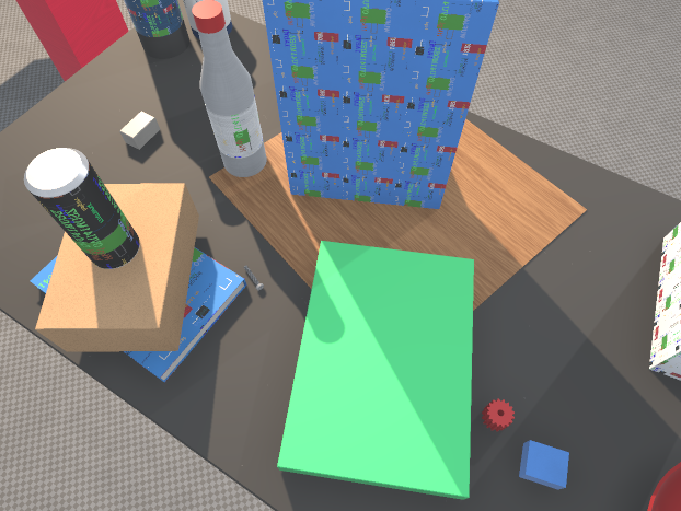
The direct distance between the gear at (497,415) and the block at (544,465) works out to 0.062 m.
In this image, the depth of the gear at (497,415) is roughly 0.516 m.
Measured point to point, the surface at (367,82) and the box at (131,289) are 0.317 m apart.
The range from the camera to the box at (131,289) is 0.519 m.
Measured from the camera, the surface at (367,82) is 0.502 m away.
The distance of the surface at (255,449) from the surface at (359,414) is about 0.115 m.
The 3D distance between the surface at (114,155) and the surface at (316,23) comes to 0.406 m.
The depth of the block at (544,465) is 0.495 m.
